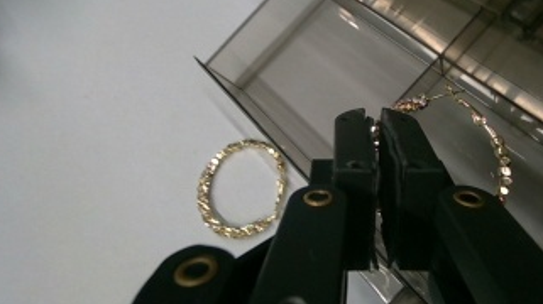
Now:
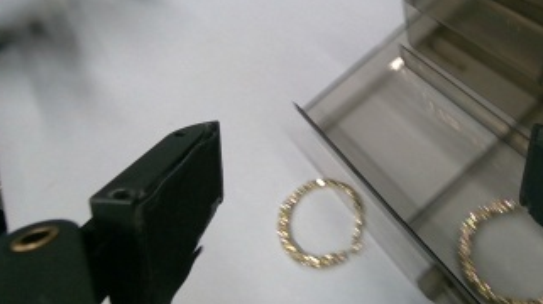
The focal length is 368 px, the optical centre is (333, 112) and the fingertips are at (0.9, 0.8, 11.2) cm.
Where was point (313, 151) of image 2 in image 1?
[233, 109]
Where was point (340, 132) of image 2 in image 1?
[261, 85]
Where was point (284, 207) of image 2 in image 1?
[205, 175]
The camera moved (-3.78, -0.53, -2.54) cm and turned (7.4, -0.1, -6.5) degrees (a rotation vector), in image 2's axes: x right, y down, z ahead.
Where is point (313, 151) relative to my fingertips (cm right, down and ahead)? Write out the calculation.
Same point in image 1: (233, 109)
Lens distortion: small
Without the rotation = (233, 109) rotated by (-7.4, 0.1, 6.5) degrees = (231, 145)
Disparity in x = 231 - 313 = -82 px
Pixels from centre = 231 - 333 = -102 px
Depth = (focal length × move right - pixels from centre × move ahead) / disparity = (368 × (-3.78) - (-102) × (-2.54)) / (-82) = (-1391.04 - 259.08) / (-82) = -1650.12 / (-82) = 20.1 cm
Right of the camera = (x - centre x) × depth / focal length = (313 - 333) × 20.1 / 368 = -1.1 cm
Down from the camera = (y - centre y) × depth / focal length = (151 - 112) × 20.1 / 368 = 2.1 cm
Offset = (right, down, depth) - fingertips = (-1.1, 2.1, 20.1) - (0.9, 0.8, 11.2) = (-2.0, 1.3, 8.9) cm
Is that point where the fingertips would close? no
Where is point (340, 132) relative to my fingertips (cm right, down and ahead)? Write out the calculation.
Same point in image 1: (261, 85)
Lens distortion: small
Without the rotation = (261, 85) rotated by (-7.4, 0.1, 6.5) degrees = (263, 125)
Disparity in x = 263 - 340 = -77 px
Pixels from centre = 263 - 333 = -70 px
Depth = (focal length × move right - pixels from centre × move ahead) / disparity = (368 × (-3.78) - (-70) × (-2.54)) / (-77) = (-1391.04 - 177.8) / (-77) = -1568.84 / (-77) = 20.4 cm
Right of the camera = (x - centre x) × depth / focal length = (340 - 333) × 20.4 / 368 = 0.4 cm
Down from the camera = (y - centre y) × depth / focal length = (132 - 112) × 20.4 / 368 = 1.1 cm
Offset = (right, down, depth) - fingertips = (0.4, 1.1, 20.4) - (0.9, 0.8, 11.2) = (-0.5, 0.3, 9.2) cm
Is that point where the fingertips would close? no
